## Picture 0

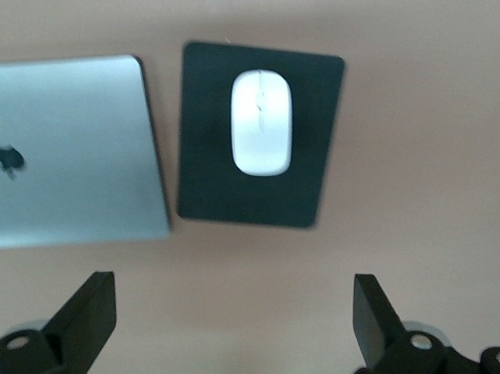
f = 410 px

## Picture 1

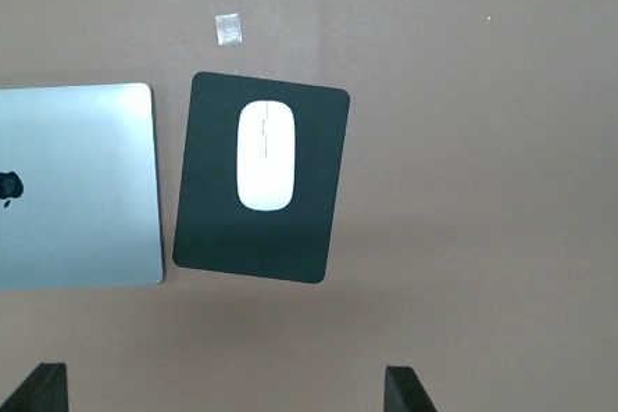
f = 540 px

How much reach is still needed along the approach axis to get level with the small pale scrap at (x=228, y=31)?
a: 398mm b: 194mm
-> a: 398mm
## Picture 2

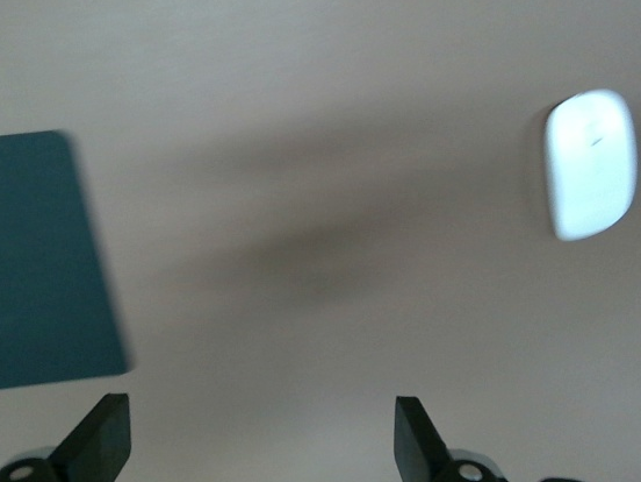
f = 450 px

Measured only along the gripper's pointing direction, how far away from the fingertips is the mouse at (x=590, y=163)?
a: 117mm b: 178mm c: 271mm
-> b: 178mm
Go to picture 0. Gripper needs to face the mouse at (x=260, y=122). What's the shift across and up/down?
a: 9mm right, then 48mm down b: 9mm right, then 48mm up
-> b: 9mm right, then 48mm up
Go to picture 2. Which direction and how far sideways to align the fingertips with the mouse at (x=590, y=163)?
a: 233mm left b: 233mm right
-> b: 233mm right
